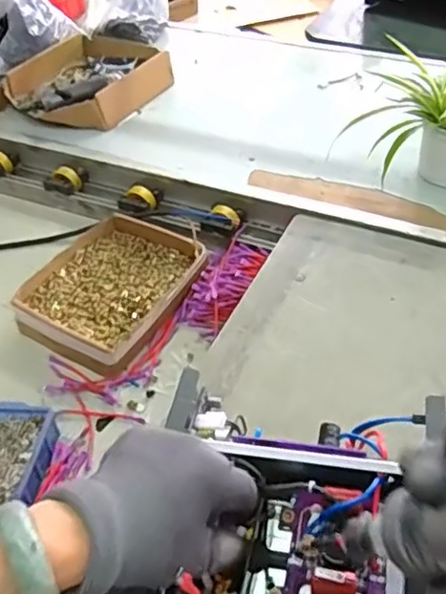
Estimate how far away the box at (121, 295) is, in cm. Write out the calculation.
Endpoints: (165, 228), (57, 355)
Physical span ≈ 23.2 cm
Apparent span = √((165 − 57)² + (355 − 228)²) = 167 px
Focal length ≈ 600 px
Distance = focal length × physical span / apparent span = 600 × 23.2 / 167 = 83.4 cm
